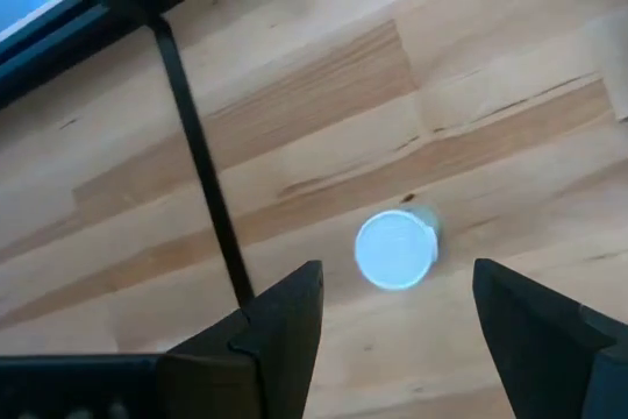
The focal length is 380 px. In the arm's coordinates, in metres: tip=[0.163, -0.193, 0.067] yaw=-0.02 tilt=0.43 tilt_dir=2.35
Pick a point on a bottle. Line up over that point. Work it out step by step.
Bottle: pixel (395, 248)
Spot straight below the gripper: (419, 260)
Error right in the image ≈ -0.008 m
Error up in the image ≈ 0.004 m
Image right, in the arm's axes = (cos(yaw), sin(yaw)) = (cos(-0.02), sin(-0.02)) = (1.000, -0.020)
Image up, in the arm's axes = (-sin(yaw), cos(yaw)) = (0.020, 1.000)
Move = error right * image right + error up * image up = -0.008 * (1.000, -0.020) + 0.004 * (0.020, 1.000) = (-0.008, 0.004) m
New position = tip + move = (0.163, -0.193) + (-0.008, 0.004) = (0.155, -0.189) m
Distance to move = sqrt((-0.008)^2 + 0.004^2) = 0.009 m
Already lined up (within 0.02 m)? 0.009 < 0.02, so yes
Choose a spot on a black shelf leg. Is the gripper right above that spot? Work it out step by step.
Black shelf leg: pixel (205, 176)
Spot straight below the gripper: (419, 260)
Error right in the image ≈ -0.138 m
Error up in the image ≈ 0.030 m
Image right, in the arm's axes = (cos(yaw), sin(yaw)) = (cos(-0.02), sin(-0.02)) = (1.000, -0.020)
Image up, in the arm's axes = (-sin(yaw), cos(yaw)) = (0.020, 1.000)
Move = error right * image right + error up * image up = -0.138 * (1.000, -0.020) + 0.030 * (0.020, 1.000) = (-0.137, 0.033) m
New position = tip + move = (0.163, -0.193) + (-0.137, 0.033) = (0.026, -0.160) m
Distance to move = sqrt((-0.137)^2 + 0.033^2) = 0.141 m
Lined up (within 0.02 m)? 0.141 >= 0.02, so no
